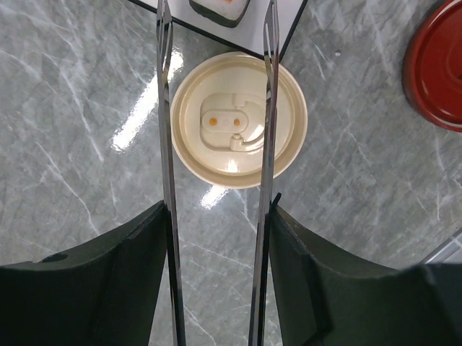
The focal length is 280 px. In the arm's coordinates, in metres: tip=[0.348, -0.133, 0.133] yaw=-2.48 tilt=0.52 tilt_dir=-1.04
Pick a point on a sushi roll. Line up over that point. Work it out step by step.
Sushi roll: pixel (225, 12)
Where the gripper would land: (215, 148)
Offset right in the image ≈ 0.007 m
Offset up in the image ≈ 0.105 m
Image right, in the arm's axes = (cos(yaw), sin(yaw)) = (cos(-2.48), sin(-2.48)) = (-0.789, -0.614)
Image up, in the arm's axes = (-sin(yaw), cos(yaw)) = (0.614, -0.789)
Move = offset right × image right + offset up × image up = 0.007 × (-0.789, -0.614) + 0.105 × (0.614, -0.789) = (0.059, -0.087) m
Target = tip + move = (0.348, -0.133) + (0.059, -0.087) = (0.407, -0.220) m
Distance to move = √(0.059² + (-0.087)²) = 0.105 m
Lined up before moving (within 0.02 m)? 0.105 ≥ 0.02, so no
